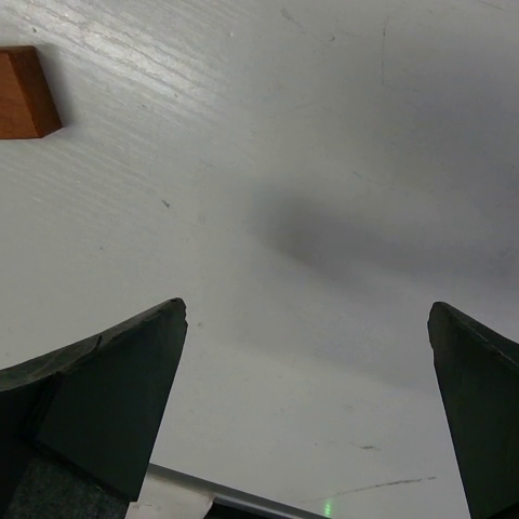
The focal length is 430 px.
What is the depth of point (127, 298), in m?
0.212
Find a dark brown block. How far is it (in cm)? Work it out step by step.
Pixel: (11, 105)
Endpoints: (12, 48), (14, 138)
Size in pixels = √((14 − 12)² + (138 − 48)²) = 90 px
Real size ≈ 3.1 cm
Distance from the camera = focal length × real size / size in pixels = 430 × 3.1 / 90 = 14.8 cm
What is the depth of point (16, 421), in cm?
6.9
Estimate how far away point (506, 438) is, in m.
0.086
